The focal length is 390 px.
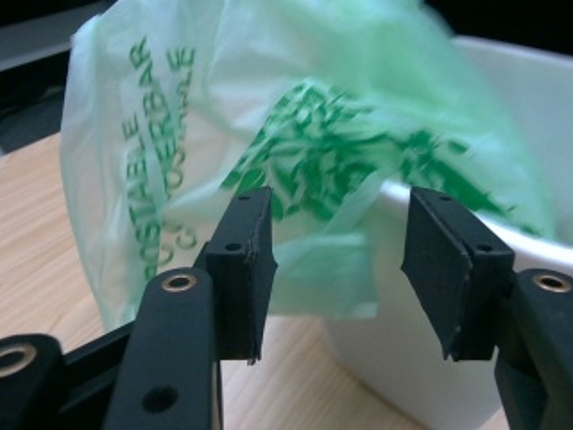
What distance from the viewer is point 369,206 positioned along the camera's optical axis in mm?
123

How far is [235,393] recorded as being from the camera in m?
0.223

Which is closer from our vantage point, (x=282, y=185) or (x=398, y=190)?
(x=398, y=190)

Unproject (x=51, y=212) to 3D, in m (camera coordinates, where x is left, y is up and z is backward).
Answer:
(0.206, 0.002, -0.352)

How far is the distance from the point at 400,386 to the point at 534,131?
14.6 centimetres

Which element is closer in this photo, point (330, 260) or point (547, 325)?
point (547, 325)

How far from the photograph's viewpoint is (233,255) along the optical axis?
0.077 m

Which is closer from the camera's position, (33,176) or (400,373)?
(400,373)

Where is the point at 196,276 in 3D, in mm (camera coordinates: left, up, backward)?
(17, -12, -75)

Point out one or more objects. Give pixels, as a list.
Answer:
- bag (172,162)

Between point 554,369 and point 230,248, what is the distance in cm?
6.0

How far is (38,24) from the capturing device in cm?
167.4

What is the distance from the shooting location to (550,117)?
18.1 cm

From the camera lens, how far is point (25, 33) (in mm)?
1649

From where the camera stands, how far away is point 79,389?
0.066 m

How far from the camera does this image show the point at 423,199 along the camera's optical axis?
96 mm

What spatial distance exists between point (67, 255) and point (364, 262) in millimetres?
270

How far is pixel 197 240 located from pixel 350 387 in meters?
0.129
